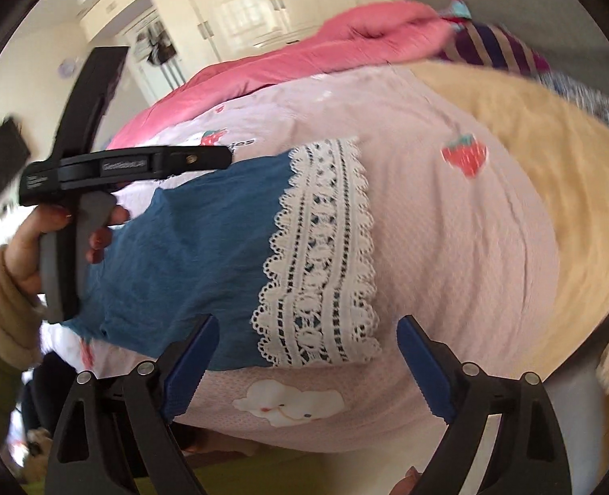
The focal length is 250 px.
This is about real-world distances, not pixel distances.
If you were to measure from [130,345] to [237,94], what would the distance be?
2.495 ft

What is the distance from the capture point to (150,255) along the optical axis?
22.8cm

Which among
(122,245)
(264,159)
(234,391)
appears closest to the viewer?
(234,391)

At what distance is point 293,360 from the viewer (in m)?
0.133

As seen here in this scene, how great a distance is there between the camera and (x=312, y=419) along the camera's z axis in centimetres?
15.9

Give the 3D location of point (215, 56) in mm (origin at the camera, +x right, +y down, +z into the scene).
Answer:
(-997, -2127, 1987)

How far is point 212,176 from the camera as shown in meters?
0.260

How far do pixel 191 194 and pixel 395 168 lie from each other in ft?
0.715

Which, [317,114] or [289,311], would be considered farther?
[317,114]

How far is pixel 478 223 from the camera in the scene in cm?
14.3

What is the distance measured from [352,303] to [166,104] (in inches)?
40.58

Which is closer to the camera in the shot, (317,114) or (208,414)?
(208,414)

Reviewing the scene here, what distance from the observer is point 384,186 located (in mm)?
195

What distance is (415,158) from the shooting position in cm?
20.9

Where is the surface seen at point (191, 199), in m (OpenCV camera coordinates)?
(-0.125, -0.054, 0.251)

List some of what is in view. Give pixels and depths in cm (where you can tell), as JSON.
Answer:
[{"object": "bed", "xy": [451, 244], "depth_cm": 14.5}, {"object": "lace hem", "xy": [323, 261]}]

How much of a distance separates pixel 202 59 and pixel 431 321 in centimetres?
310.4

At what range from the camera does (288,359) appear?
0.134 metres
